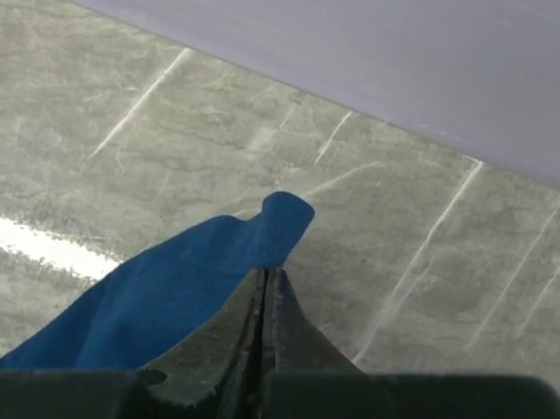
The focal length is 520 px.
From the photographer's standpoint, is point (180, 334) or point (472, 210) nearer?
point (180, 334)

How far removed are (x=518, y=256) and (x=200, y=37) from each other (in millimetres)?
184

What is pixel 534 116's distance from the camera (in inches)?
10.15

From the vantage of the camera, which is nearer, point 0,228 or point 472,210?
point 0,228

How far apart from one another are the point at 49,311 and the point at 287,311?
0.505 feet

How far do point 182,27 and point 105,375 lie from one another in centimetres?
23.4

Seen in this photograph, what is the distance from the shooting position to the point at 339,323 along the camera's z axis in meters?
0.24

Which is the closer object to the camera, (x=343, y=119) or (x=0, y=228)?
(x=0, y=228)

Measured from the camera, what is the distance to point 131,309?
0.746ft

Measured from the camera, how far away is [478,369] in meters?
0.24

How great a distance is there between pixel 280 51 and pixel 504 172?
0.12 m

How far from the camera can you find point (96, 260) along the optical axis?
0.23m

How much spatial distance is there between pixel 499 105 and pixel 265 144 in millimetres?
119

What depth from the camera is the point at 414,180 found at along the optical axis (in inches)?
9.80

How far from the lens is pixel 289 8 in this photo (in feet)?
0.83

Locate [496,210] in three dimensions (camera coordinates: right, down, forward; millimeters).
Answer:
(105, 1, 252)

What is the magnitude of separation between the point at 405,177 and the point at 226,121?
0.288 ft

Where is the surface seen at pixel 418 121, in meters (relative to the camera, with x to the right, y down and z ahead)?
(0.067, -0.042, 0.252)

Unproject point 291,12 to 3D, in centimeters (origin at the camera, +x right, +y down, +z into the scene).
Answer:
(0.6, -9.4, 25.2)

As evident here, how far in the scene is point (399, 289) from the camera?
0.790 feet

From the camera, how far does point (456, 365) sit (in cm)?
23.9
